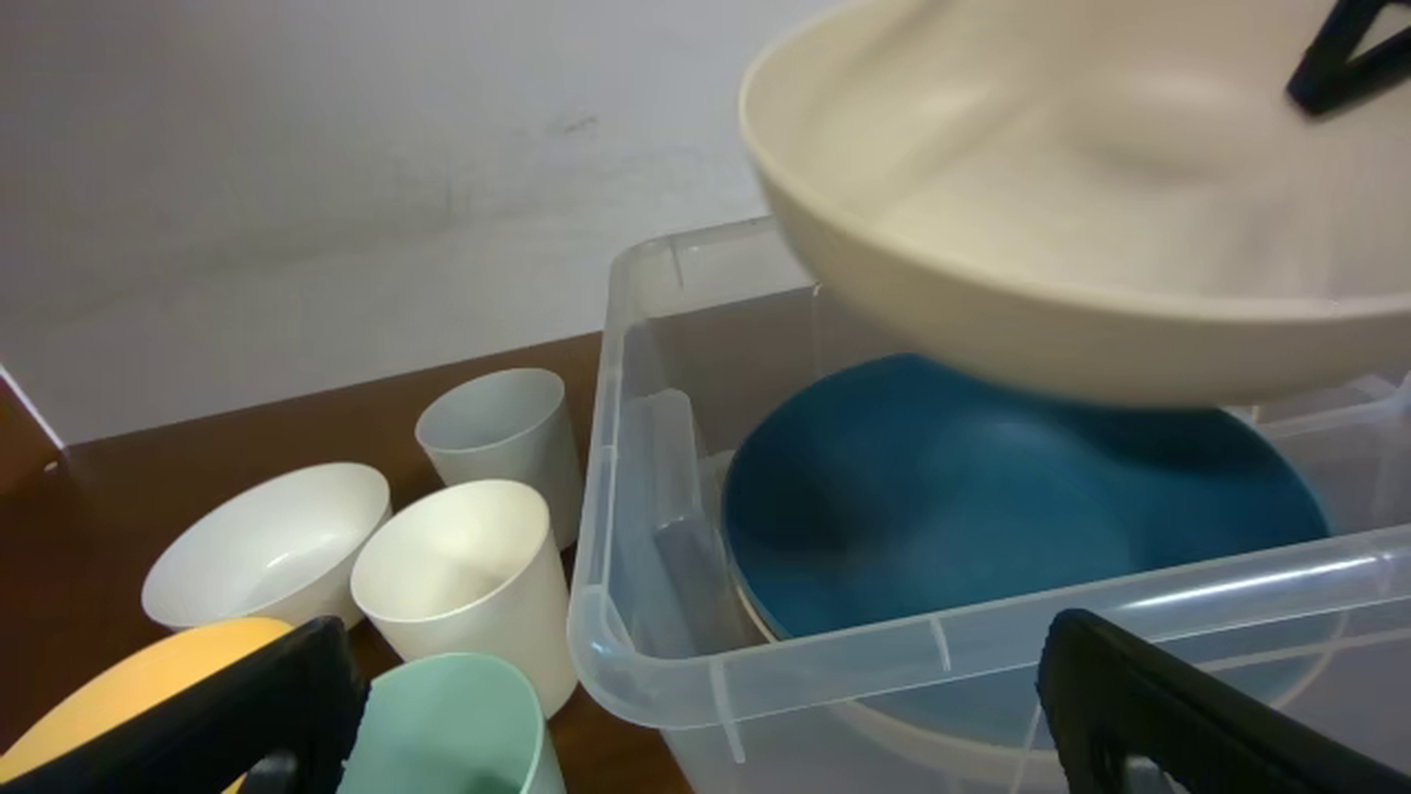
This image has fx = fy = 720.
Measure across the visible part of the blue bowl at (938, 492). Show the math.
Actual span ≈ 19.9 cm
Opposite edges: (725, 520), (1242, 422)
Span in the image = √((1242 − 725)² + (520 − 422)²) = 526 px
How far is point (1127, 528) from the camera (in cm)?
29.1
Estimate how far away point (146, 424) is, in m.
0.66
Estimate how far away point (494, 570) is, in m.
0.31
